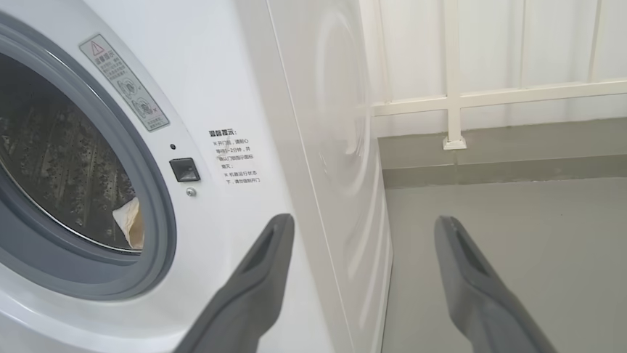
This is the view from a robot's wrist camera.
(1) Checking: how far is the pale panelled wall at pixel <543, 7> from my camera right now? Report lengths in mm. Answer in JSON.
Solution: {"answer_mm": 971}
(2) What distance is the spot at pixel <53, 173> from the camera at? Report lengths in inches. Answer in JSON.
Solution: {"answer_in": 23.6}
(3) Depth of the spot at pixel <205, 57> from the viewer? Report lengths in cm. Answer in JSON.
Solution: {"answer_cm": 26.0}
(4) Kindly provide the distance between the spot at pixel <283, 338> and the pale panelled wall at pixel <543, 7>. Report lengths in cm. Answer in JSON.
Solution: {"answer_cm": 112.9}
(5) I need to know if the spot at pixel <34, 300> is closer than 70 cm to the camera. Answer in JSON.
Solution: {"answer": true}
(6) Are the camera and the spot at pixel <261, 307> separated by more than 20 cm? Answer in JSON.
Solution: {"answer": false}
